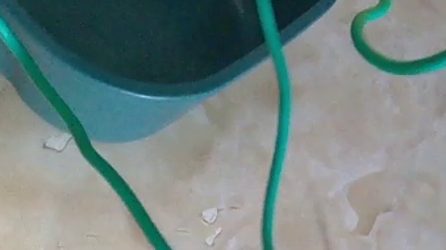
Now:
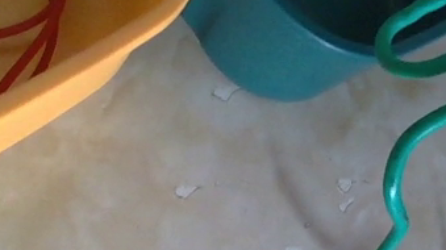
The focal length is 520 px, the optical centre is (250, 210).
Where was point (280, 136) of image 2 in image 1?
[130, 177]
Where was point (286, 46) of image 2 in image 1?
[92, 97]
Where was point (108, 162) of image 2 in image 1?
out of view
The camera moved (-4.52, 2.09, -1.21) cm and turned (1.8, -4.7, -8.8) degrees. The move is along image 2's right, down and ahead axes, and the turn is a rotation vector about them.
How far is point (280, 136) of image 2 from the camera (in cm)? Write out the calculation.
Same point in image 1: (130, 177)
Lens distortion: small
Corrected for the turn = (130, 177) rotated by (-1.8, 4.7, 8.8) degrees = (179, 179)
Parallax in x = 179 − 280 = -101 px
Pixels from centre = 179 − 250 = -71 px
Depth = (focal length × move right − pixels from centre × move ahead) ÷ parallax = (520 × (-4.52) − (-71) × (-1.21)) ÷ (-101) = (-2350.4 − 85.91) ÷ (-101) = -2436.31 ÷ (-101) = 24.1 cm
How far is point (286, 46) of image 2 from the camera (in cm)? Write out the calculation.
Same point in image 1: (92, 97)
Lens distortion: small
Corrected for the turn = (92, 97) rotated by (-1.8, 4.7, 8.8) degrees = (156, 97)
Parallax in x = 156 − 286 = -130 px
Pixels from centre = 156 − 250 = -94 px
Depth = (focal length × move right − pixels from centre × move ahead) ÷ parallax = (520 × (-4.52) − (-94) × (-1.21)) ÷ (-130) = (-2350.4 − 113.74) ÷ (-130) = -2464.14 ÷ (-130) = 19.0 cm
